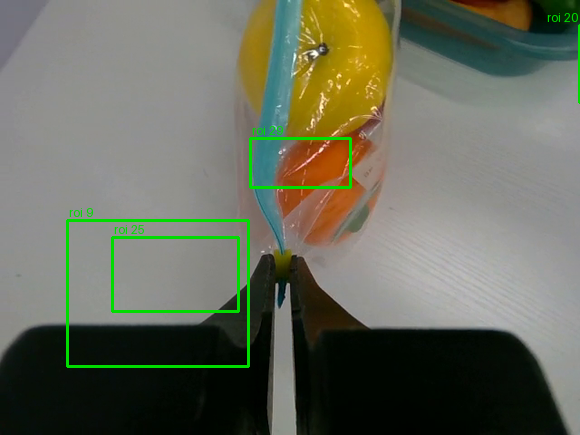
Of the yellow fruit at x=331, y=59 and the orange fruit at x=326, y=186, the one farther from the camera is the orange fruit.
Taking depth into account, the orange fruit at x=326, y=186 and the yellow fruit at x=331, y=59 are 7 cm apart.
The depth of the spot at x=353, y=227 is 33 cm.
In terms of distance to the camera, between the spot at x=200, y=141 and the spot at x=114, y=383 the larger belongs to the spot at x=200, y=141.
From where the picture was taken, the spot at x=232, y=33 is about 38 cm away.
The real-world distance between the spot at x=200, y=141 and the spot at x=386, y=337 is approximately 36 cm.
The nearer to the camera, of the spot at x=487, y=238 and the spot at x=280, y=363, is the spot at x=280, y=363.
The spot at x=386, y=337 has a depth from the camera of 3 cm.
